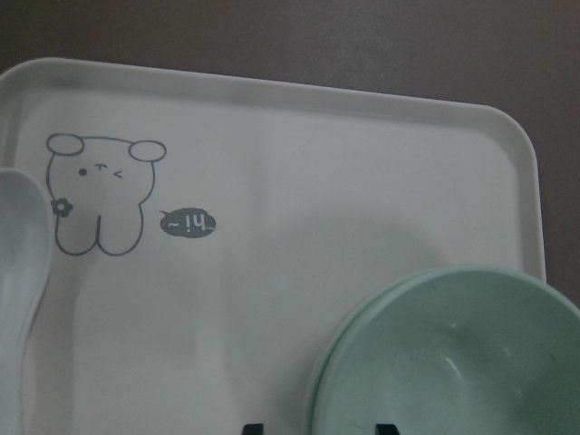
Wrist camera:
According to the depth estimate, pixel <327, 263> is 23 cm from the camera.
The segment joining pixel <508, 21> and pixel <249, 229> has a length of 23 cm.
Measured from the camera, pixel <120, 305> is 21 cm away.
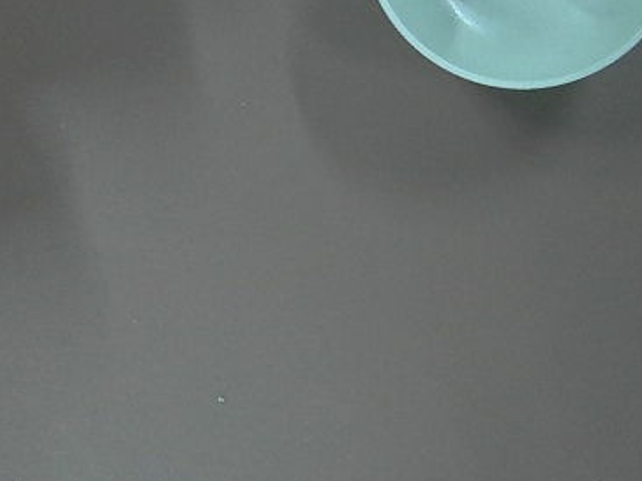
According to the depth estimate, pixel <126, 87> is 40 cm from the camera.
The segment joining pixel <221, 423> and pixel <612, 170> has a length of 23 cm.
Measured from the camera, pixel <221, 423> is 41 cm away.
